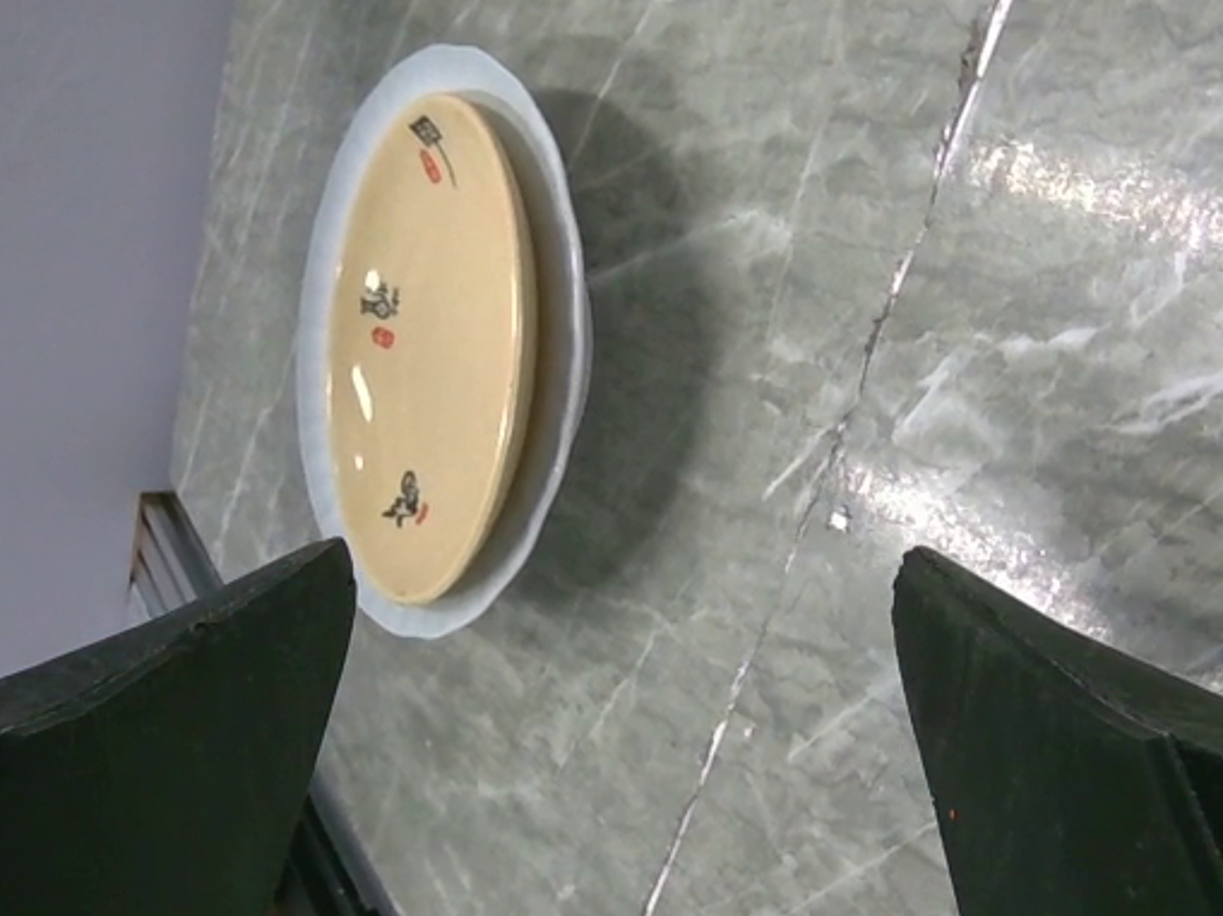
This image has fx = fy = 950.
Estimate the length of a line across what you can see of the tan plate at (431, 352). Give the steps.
Real size ≈ 14.5 cm
Edges: (421, 603), (443, 93)
Apparent size = sqrt((443 - 421)^2 + (603 - 93)^2) = 510 px
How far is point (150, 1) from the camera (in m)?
0.55
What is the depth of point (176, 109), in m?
0.58
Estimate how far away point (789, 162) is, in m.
0.23
